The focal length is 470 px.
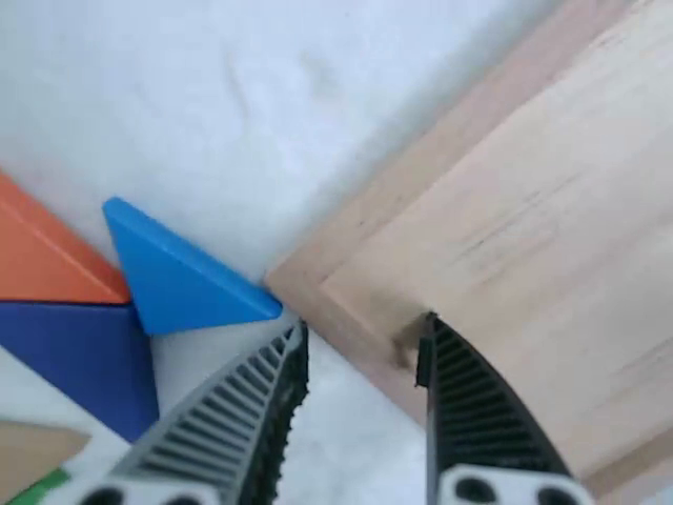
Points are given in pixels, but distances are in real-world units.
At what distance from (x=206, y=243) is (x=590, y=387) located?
4.35 inches

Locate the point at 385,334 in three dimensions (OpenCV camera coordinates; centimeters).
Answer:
(1.3, 2.2, 12.7)

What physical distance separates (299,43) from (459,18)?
33mm

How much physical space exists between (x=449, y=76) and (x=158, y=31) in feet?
0.20

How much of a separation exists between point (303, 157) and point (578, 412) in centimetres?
10.5

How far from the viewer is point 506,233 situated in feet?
0.38

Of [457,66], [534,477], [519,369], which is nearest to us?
[534,477]

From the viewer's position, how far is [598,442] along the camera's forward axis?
0.14 meters

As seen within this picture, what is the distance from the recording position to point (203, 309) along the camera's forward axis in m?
0.12

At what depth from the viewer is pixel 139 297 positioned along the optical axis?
0.12m

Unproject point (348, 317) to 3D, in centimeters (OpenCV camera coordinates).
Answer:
(0.3, 1.7, 12.4)

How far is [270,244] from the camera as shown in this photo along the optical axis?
11.6cm

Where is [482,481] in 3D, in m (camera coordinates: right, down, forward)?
(0.022, 0.035, 0.074)

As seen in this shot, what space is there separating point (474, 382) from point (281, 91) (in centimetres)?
7.4

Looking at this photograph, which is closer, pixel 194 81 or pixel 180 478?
pixel 180 478

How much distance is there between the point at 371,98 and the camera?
0.10m

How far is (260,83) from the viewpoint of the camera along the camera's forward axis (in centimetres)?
10.2

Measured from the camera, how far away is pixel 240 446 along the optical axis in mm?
84

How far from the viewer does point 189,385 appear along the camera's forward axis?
13.1cm

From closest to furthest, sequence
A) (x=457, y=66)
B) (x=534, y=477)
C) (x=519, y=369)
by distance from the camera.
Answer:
(x=534, y=477) → (x=457, y=66) → (x=519, y=369)

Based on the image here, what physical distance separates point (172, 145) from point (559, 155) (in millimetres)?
87

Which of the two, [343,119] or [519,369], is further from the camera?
[519,369]
